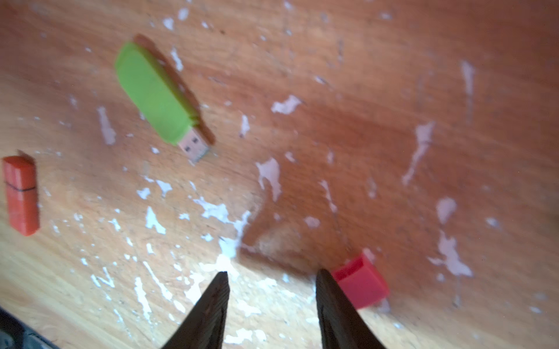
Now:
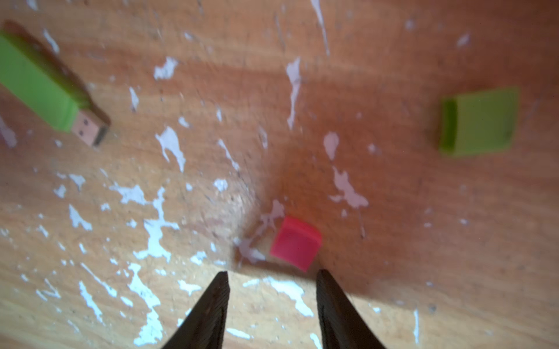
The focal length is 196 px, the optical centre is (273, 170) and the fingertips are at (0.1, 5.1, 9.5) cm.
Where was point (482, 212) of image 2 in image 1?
out of view
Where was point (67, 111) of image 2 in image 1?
[181, 128]
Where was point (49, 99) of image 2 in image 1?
[168, 114]
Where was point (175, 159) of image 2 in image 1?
[270, 189]
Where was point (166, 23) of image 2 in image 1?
[299, 64]
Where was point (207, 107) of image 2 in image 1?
[319, 148]
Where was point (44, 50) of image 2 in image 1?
[168, 67]
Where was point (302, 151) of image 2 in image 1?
[410, 209]
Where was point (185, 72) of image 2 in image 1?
[306, 112]
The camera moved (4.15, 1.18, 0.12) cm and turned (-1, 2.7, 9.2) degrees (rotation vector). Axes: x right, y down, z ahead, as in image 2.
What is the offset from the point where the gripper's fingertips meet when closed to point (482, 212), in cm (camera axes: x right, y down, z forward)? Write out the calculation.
Match in image 1: out of view, so can't triangulate
Depth ~ 7.6 cm
Right of the camera = (x - centre x) * depth / focal length = (482 - 273) * 7.6 / 196 = 8.1 cm
Down from the camera = (y - centre y) * depth / focal length = (212 - 170) * 7.6 / 196 = 1.6 cm
From the fingertips = (right, down, depth) - fingertips = (8.1, 1.6, 7.6) - (0.1, 5.1, 9.5) = (8.0, -3.5, -1.9) cm
Between the fingers? no
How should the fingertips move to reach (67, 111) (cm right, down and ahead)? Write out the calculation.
Match in image 1: (181, 128)
Lens distortion: small
Corrected for the turn = (181, 128) rotated by (1, -2.7, -9.2) degrees = (163, 140)
Parallax in x = 163 - 67 = 96 px
Pixels from centre = 163 - 273 = -110 px
Depth = (focal length * move right - pixels from centre * move ahead) / parallax = (196 * 4.15 - (-110) * 0.12) / 96 = (813.4 - (-13.2)) / 96 = 826.6 / 96 = 8.6 cm
Right of the camera ~ -9.1 cm
Down from the camera ~ -2.4 cm
From the fingertips = (right, down, depth) - fingertips = (-9.1, -2.4, 8.6) - (0.1, 5.1, 9.5) = (-9.2, -7.5, -0.9) cm
Between the fingers? no
